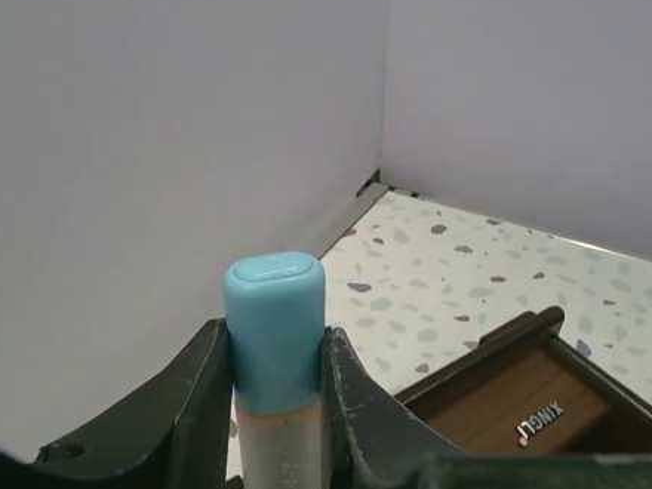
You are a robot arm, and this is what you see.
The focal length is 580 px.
camera range to the upright blue-capped marker seen at (x=274, y=455) ... 14 centimetres.
direct distance the point at (x=486, y=381)–the upright blue-capped marker seen at (x=274, y=455) ... 14 centimetres.
range the point at (x=557, y=126) to the point at (x=236, y=61) ... 34 centimetres.
the point at (x=631, y=39) depth estimate ... 51 centimetres.
lens-to-point at (x=488, y=196) distance ... 66 centimetres.
the point at (x=486, y=381) depth estimate ... 25 centimetres.
distance from camera to the point at (x=557, y=126) ... 58 centimetres.
